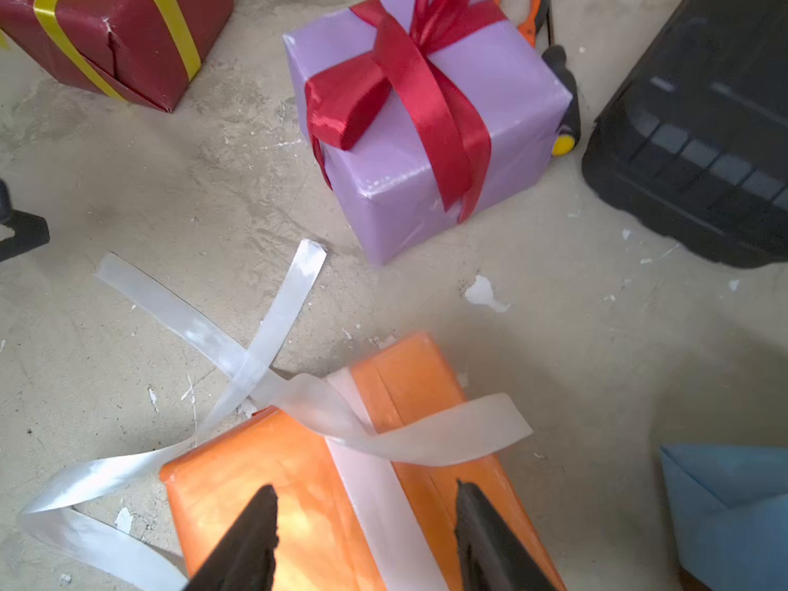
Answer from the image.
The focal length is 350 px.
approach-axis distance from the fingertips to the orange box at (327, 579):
1.4 cm
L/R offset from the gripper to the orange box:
1.5 cm left
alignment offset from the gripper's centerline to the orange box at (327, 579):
1.5 cm left, then 6.2 cm down
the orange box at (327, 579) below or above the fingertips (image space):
below
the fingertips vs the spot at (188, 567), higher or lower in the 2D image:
higher
